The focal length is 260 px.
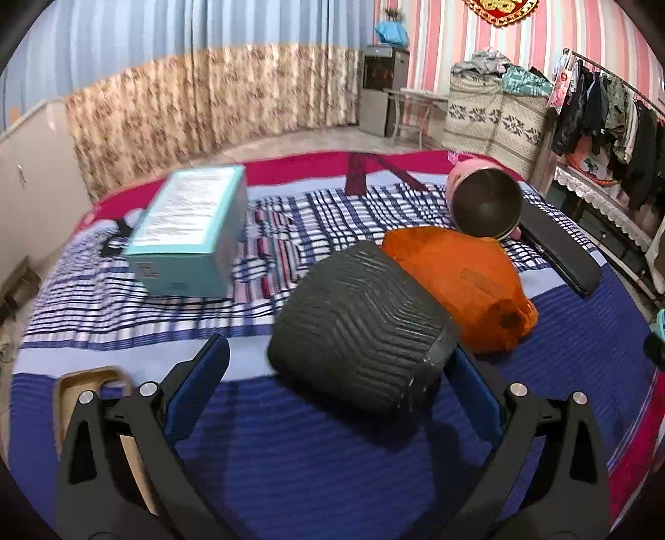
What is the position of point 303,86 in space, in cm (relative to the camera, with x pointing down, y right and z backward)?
(-172.0, -27.9, -203.8)

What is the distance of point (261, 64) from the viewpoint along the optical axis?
1.662m

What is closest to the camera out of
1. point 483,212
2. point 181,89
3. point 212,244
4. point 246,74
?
point 212,244

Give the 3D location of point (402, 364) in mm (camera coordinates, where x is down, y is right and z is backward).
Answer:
(39, 27, -92)

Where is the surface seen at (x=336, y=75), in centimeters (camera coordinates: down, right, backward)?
(-193.3, 4.4, -211.1)

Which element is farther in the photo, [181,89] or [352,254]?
[181,89]

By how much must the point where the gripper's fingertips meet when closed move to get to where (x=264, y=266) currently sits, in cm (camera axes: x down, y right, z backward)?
(-3.4, -5.0, -5.4)

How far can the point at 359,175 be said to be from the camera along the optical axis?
27.8cm

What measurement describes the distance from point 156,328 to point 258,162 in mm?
229

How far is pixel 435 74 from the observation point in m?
1.865

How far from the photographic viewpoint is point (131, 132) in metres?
1.297

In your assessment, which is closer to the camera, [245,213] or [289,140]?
[245,213]

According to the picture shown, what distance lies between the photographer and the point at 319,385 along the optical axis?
0.353 ft

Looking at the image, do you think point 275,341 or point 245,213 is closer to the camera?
point 275,341

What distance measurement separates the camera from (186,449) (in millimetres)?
89

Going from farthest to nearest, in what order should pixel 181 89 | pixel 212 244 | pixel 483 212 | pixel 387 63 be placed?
pixel 387 63 > pixel 181 89 > pixel 483 212 > pixel 212 244

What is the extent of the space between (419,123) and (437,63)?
70.1 cm

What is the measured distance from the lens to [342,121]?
8.313 feet

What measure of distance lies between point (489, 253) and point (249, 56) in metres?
2.378

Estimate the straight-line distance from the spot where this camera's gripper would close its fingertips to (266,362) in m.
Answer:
0.042

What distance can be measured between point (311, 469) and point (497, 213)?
0.825 ft

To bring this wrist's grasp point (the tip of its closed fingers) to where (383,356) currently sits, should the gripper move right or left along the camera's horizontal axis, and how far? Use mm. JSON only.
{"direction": "right", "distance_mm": 20}

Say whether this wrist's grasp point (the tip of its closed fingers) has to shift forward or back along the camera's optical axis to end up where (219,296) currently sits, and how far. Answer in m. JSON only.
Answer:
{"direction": "forward", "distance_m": 0.031}

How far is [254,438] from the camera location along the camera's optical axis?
10.1cm

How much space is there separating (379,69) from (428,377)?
281.7cm

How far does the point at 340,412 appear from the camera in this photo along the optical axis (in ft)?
0.379

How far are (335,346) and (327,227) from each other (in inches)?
5.14
